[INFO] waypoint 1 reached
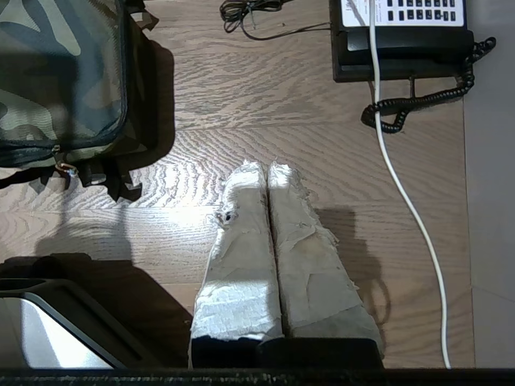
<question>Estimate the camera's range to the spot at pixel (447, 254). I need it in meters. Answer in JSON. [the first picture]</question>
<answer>{"result_m": 0.608}</answer>
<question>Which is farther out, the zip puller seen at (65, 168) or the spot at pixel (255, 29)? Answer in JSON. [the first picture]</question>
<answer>{"result": "spot at pixel (255, 29)"}</answer>
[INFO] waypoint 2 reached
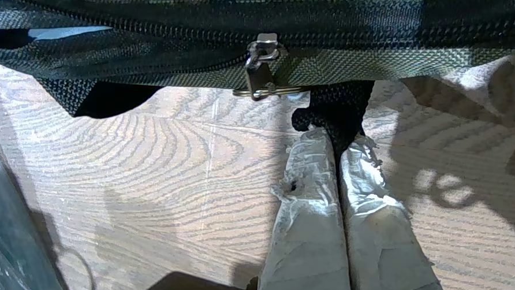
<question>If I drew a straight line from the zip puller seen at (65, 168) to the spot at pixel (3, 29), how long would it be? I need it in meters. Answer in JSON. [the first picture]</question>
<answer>{"result_m": 0.184}</answer>
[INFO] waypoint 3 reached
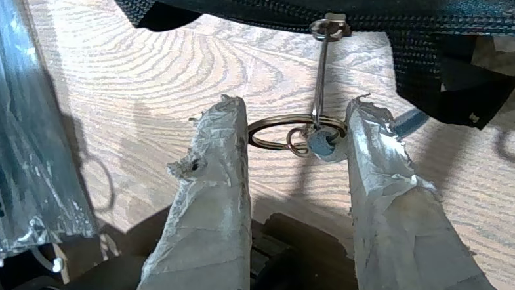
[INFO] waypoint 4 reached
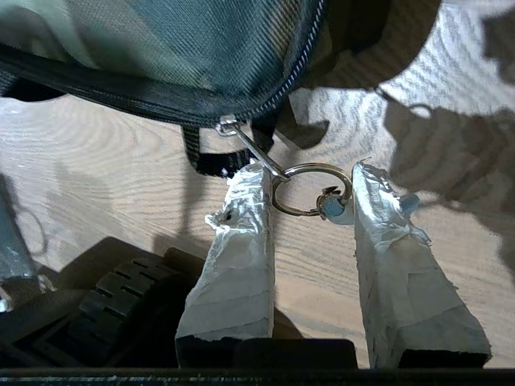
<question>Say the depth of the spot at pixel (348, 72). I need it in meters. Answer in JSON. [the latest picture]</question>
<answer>{"result_m": 0.258}</answer>
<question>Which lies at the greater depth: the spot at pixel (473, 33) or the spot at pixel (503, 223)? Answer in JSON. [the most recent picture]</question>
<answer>{"result": "spot at pixel (503, 223)"}</answer>
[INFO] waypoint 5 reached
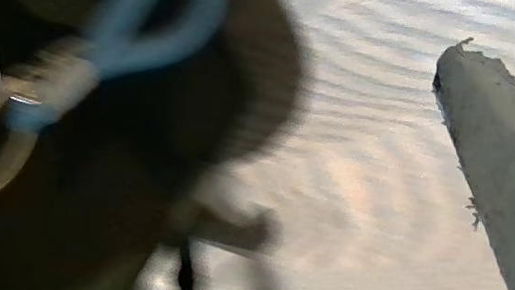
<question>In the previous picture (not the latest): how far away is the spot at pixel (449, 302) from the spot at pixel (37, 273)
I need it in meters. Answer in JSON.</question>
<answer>{"result_m": 0.725}</answer>
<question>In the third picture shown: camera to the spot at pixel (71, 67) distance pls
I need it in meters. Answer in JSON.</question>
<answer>{"result_m": 0.509}</answer>
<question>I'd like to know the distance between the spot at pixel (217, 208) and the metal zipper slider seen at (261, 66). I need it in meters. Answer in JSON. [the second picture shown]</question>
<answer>{"result_m": 0.265}</answer>
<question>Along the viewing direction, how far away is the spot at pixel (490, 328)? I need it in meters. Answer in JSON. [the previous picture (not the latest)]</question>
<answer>{"result_m": 0.285}</answer>
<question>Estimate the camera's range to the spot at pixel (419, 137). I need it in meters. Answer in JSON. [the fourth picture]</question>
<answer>{"result_m": 0.252}</answer>
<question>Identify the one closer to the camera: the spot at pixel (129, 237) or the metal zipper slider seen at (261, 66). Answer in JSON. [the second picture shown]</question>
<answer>{"result": "metal zipper slider seen at (261, 66)"}</answer>
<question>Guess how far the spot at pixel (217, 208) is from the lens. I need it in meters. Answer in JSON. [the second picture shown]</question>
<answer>{"result_m": 0.362}</answer>
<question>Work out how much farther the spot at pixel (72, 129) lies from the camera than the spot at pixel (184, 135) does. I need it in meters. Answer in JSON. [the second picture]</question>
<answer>{"result_m": 0.074}</answer>
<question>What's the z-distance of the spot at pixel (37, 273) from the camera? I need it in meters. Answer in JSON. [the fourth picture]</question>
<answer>{"result_m": 0.643}</answer>
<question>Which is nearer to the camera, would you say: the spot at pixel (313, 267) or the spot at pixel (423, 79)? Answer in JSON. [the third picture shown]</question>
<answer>{"result": "spot at pixel (423, 79)"}</answer>
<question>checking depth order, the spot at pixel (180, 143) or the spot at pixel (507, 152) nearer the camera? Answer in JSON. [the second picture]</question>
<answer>{"result": "spot at pixel (507, 152)"}</answer>
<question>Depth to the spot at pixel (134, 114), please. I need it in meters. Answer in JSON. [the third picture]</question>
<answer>{"result_m": 0.473}</answer>
